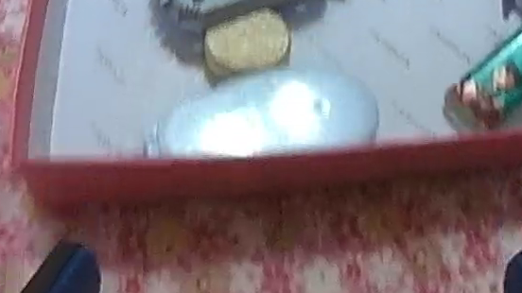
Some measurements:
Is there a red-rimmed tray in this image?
Yes.
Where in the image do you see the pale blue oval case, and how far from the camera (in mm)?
(266,119), 184 millimetres
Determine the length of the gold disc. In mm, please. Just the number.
33
